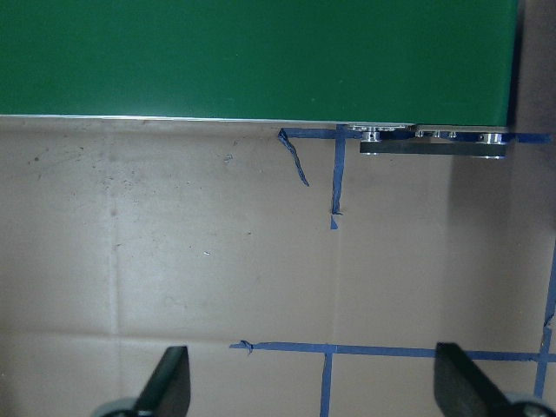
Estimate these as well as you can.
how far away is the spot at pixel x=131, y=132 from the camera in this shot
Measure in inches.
Maybe 17.0 in.

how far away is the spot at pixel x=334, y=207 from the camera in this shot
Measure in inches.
Maybe 17.1 in.

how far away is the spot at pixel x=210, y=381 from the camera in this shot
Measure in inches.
Maybe 18.6 in.

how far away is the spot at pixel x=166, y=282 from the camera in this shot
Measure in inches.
Maybe 17.9 in.

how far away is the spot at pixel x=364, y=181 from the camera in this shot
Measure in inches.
Maybe 16.9 in.

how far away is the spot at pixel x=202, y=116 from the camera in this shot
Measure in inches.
Maybe 14.0 in.

